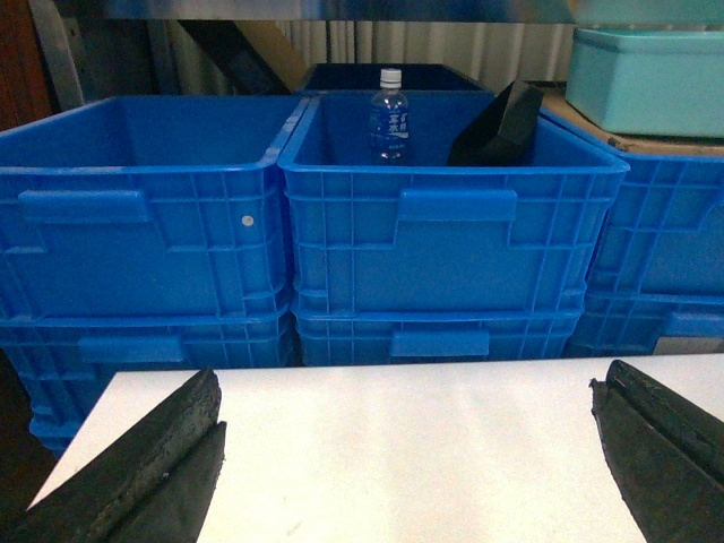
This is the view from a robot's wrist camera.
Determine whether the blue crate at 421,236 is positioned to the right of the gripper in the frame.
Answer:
Yes.
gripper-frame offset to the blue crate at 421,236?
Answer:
Right 40 mm; down 112 mm; forward 316 mm.
